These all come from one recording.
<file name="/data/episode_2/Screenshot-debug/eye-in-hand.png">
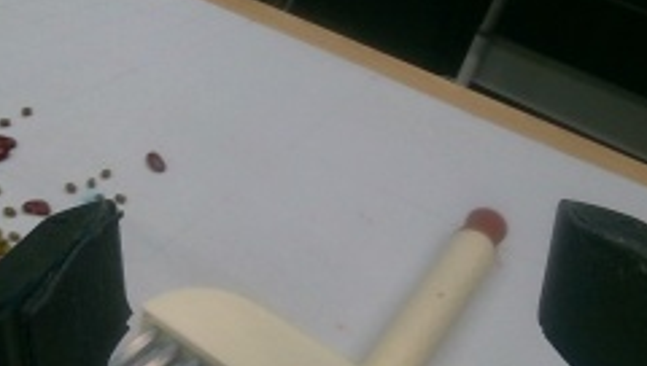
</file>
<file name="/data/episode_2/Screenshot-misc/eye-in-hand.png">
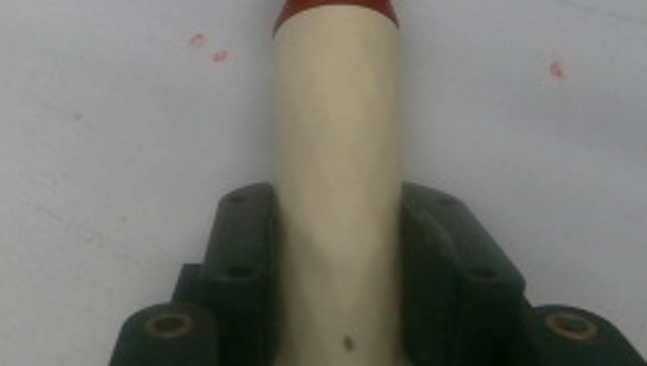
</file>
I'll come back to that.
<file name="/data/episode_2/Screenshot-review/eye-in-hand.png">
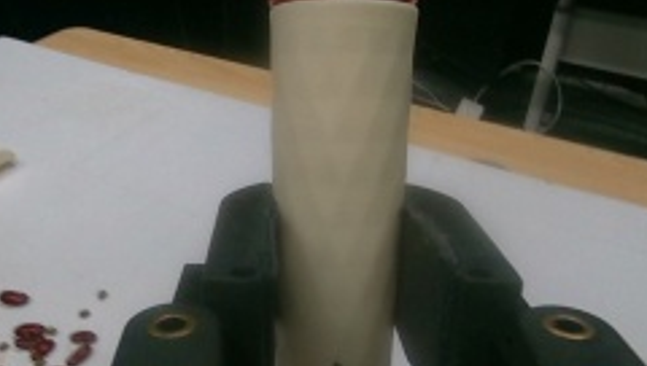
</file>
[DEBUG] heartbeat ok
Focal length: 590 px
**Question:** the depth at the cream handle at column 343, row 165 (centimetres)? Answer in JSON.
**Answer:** {"answer_cm": 9.0}

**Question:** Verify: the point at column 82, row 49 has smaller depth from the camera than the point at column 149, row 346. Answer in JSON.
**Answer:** {"answer": false}

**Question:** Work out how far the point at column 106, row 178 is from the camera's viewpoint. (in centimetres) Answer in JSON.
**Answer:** {"answer_cm": 42.6}

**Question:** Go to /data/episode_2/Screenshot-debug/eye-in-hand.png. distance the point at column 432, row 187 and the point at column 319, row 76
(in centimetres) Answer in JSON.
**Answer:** {"answer_cm": 13.7}

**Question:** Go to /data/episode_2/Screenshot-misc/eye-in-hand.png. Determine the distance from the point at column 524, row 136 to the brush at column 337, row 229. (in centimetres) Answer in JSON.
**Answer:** {"answer_cm": 5.6}

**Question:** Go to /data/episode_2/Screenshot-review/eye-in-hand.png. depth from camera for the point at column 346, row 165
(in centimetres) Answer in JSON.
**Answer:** {"answer_cm": 9.0}

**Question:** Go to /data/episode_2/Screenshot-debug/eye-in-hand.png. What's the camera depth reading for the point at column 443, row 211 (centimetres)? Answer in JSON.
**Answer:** {"answer_cm": 33.7}

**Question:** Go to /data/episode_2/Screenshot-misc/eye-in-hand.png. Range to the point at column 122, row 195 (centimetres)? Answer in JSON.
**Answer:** {"answer_cm": 11.4}

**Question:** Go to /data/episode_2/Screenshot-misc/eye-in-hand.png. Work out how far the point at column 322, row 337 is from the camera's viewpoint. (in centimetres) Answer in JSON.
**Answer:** {"answer_cm": 8.2}

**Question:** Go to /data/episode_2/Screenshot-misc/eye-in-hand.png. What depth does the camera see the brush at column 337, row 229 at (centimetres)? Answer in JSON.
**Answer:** {"answer_cm": 8.7}

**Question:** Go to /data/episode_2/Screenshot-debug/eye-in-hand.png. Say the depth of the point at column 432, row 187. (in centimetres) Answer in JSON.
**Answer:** {"answer_cm": 35.6}

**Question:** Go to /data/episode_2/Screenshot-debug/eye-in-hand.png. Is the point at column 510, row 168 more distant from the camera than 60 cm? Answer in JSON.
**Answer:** {"answer": false}

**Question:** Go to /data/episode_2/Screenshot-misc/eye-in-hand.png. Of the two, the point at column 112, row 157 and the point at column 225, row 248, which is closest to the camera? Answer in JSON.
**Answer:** {"answer": "point at column 225, row 248"}

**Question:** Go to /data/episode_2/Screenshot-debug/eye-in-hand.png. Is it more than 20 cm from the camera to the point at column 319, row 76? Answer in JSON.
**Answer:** {"answer": true}

